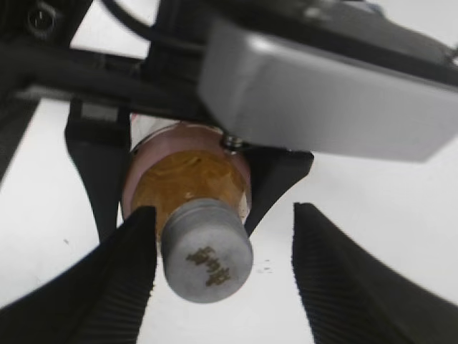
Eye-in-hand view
Input: How far from the tips of my gripper is the grey cap at 208,251? Answer in a sentence.
Output: I estimate 1.6 cm.
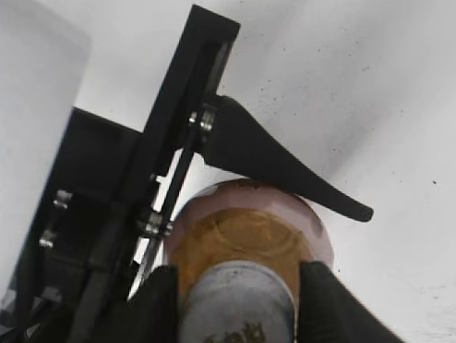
Input: How far from the tips of my gripper is the cap at 237,339? Answer in a sentence.
Output: I estimate 1.7 cm.
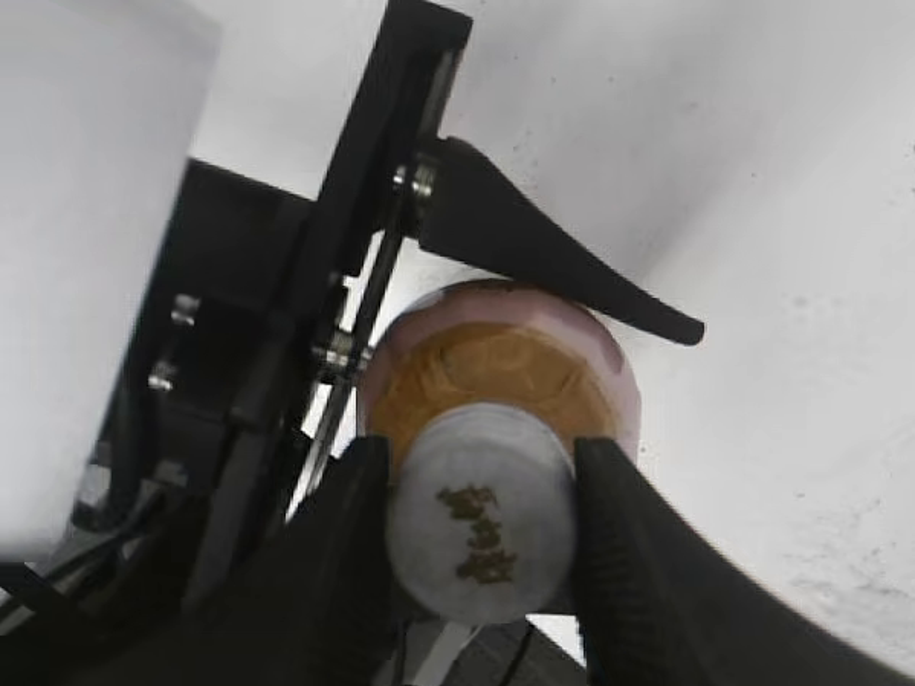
Input: How far from the tips of my gripper is the light-grey cap at 477,515? Answer in a sentence.
Output: I estimate 1.7 cm.
